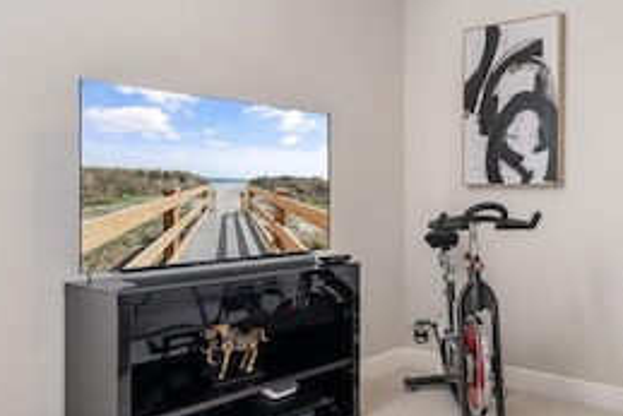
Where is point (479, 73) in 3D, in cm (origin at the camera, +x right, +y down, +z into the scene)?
(96, -76, 341)

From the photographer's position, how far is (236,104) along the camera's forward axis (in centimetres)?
279

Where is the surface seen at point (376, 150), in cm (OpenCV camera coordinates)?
(41, -34, 371)

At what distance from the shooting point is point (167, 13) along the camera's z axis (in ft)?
9.24

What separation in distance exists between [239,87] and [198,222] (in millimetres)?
743

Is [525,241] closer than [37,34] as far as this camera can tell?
No

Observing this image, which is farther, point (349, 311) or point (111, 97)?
point (349, 311)

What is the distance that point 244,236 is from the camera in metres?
2.84

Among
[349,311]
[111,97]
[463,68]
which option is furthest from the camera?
[463,68]

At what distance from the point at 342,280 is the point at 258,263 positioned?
0.39m

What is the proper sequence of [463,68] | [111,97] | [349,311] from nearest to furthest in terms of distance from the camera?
[111,97]
[349,311]
[463,68]

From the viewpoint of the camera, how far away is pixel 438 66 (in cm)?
367

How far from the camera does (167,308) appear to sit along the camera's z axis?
8.00 feet

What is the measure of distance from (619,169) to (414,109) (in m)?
1.34

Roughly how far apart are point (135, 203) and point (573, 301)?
2146 mm

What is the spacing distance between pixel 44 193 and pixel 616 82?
256cm

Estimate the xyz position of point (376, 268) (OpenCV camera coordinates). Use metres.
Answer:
(0.41, 0.35, 3.70)

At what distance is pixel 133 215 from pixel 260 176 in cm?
60

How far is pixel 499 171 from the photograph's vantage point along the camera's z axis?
3.34m

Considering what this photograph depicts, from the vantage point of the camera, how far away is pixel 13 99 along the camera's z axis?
245cm

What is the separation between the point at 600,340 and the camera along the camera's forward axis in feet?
9.75

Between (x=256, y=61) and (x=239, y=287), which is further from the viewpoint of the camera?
(x=256, y=61)

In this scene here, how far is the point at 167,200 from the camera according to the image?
2595mm
